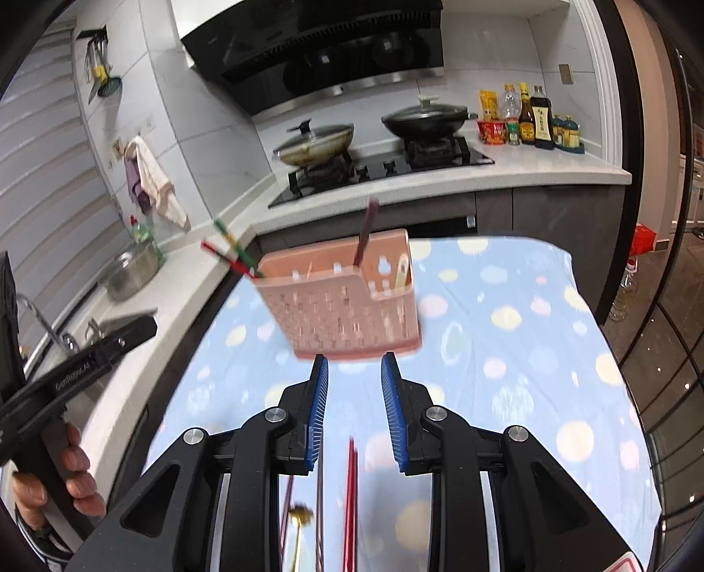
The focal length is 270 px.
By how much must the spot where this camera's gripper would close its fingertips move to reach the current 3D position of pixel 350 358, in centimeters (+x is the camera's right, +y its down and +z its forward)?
(-0.6, 4.9, 23.5)

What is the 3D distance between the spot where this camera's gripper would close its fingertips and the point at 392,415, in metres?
0.046

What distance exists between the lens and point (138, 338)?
0.147m

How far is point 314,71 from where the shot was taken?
0.822m

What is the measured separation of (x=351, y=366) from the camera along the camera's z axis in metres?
0.356

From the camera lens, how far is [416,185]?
67.0cm

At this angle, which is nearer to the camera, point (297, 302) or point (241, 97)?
point (297, 302)

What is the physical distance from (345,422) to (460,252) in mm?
358

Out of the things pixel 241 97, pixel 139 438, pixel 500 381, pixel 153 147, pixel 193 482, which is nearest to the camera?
pixel 193 482

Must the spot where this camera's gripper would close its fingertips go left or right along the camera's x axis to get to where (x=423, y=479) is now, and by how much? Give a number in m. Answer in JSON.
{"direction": "right", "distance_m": 0.068}

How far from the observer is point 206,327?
55.9 centimetres

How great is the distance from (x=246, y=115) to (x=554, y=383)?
4.705ft

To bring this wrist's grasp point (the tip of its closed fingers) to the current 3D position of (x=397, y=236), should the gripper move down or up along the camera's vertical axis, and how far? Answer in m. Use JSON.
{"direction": "up", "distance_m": 0.105}

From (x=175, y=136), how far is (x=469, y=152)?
97.1cm

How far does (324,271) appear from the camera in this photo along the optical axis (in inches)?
13.79

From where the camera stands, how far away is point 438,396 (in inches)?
11.31

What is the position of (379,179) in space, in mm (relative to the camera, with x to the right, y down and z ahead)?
(79, -351, 772)

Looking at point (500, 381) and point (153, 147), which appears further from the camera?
point (153, 147)

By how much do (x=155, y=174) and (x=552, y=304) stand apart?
1.086 metres

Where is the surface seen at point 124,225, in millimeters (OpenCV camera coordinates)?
(-955, -291, 811)

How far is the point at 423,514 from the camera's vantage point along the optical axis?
0.190 m

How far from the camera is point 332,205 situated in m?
0.734

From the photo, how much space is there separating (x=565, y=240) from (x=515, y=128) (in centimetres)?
51.3

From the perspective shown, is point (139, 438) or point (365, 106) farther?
point (365, 106)

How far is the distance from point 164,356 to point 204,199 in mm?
564

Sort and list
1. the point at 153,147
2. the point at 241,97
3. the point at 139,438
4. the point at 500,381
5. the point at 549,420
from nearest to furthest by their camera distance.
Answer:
1. the point at 549,420
2. the point at 500,381
3. the point at 139,438
4. the point at 153,147
5. the point at 241,97

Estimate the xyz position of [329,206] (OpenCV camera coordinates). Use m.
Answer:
(-0.068, -0.250, 0.734)
